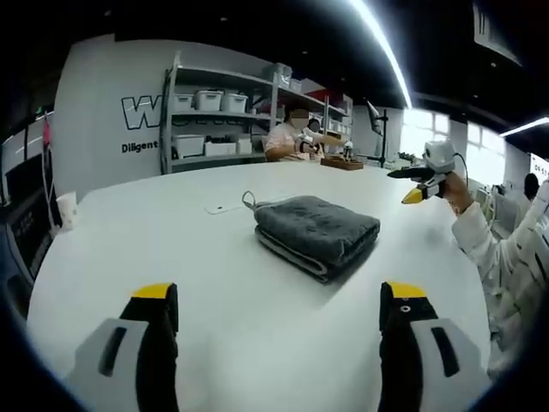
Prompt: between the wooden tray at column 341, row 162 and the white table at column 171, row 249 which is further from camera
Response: The wooden tray.

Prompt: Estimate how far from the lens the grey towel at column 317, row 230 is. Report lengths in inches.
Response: 10.0 inches.

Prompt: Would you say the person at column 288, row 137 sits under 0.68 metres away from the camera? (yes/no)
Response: No.

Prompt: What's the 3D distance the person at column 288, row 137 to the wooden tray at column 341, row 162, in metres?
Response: 0.564 metres.

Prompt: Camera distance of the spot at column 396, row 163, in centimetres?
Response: 281.9 centimetres.

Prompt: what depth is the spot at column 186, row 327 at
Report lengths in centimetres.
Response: 13.2 centimetres.

